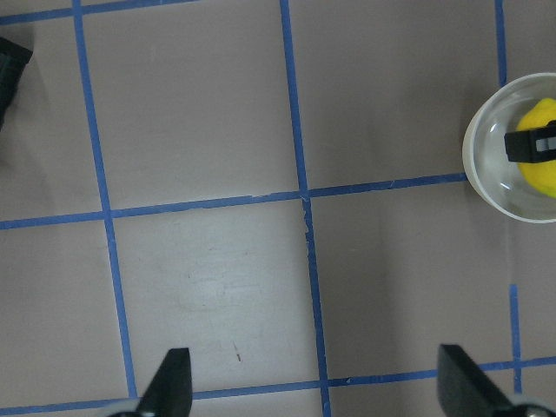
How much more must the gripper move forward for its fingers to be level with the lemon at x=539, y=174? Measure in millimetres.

275 millimetres

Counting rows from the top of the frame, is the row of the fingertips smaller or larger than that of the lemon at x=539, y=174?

larger

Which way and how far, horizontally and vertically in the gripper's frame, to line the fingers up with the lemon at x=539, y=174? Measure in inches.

10.2 inches right, 2.6 inches up

